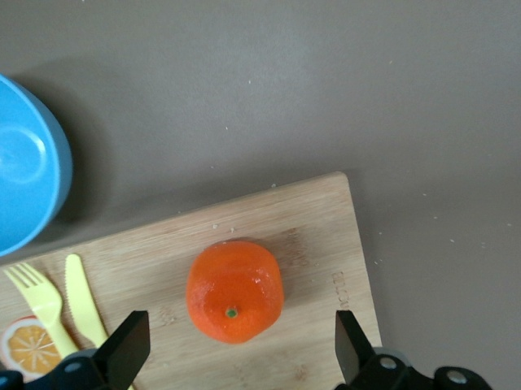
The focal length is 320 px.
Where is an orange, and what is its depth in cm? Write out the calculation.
Position in the image: (234, 284)
Edges: (228, 242), (240, 342)
Size in the image = sqrt((240 - 228)**2 + (342 - 242)**2) = 101 px
Physical size ~ 7.1 cm
Distance from the camera = focal length * physical size / size in the image = 320 * 7.1 / 101 = 22.5 cm
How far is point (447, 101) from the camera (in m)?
0.263
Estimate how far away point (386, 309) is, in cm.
29.8
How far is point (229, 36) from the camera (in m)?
0.243
